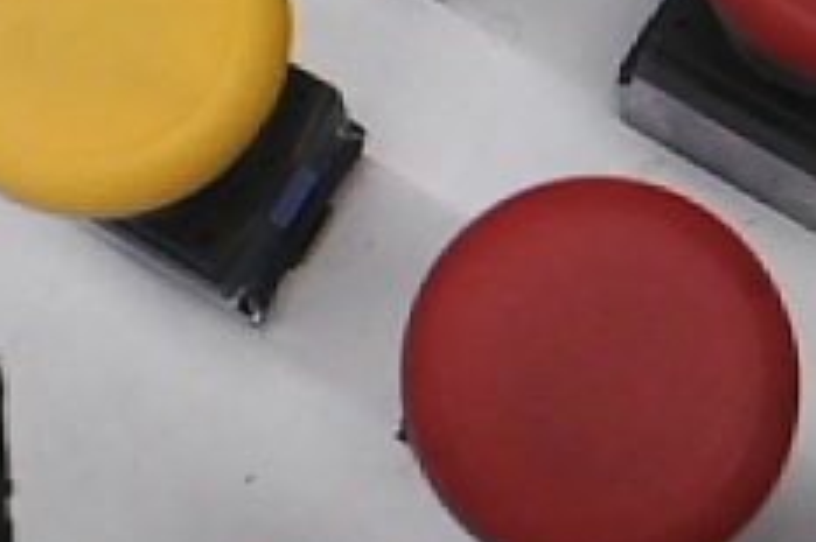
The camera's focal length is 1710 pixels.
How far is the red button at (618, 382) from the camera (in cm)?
16.1
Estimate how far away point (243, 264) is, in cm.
20.9
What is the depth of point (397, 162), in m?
0.245
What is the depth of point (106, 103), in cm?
17.0
